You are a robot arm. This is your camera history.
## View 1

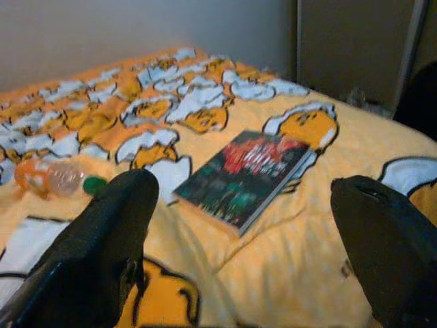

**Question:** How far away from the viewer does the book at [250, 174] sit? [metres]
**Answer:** Roughly 0.439 m

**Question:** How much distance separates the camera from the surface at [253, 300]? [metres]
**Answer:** Roughly 0.325 m

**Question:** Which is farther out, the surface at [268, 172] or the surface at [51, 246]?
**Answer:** The surface at [268, 172]

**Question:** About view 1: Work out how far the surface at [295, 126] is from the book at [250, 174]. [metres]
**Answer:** Roughly 0.162 m

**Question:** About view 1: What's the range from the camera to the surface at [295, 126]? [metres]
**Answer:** Roughly 0.533 m

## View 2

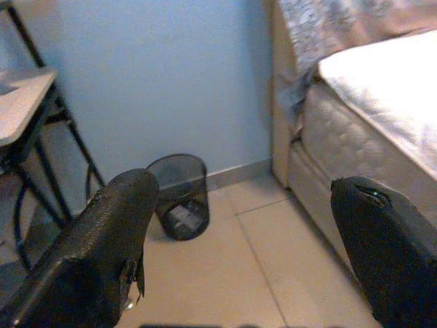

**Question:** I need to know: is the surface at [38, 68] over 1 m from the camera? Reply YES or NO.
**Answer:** NO

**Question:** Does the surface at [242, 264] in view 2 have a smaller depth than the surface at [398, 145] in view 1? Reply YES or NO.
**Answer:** NO

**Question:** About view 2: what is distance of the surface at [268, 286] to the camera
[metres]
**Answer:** Roughly 0.895 m

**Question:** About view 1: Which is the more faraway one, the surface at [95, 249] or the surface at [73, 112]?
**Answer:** The surface at [73, 112]

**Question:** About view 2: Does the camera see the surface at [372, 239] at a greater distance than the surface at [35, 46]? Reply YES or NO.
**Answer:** NO

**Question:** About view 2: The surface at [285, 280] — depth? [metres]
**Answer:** Roughly 0.901 m

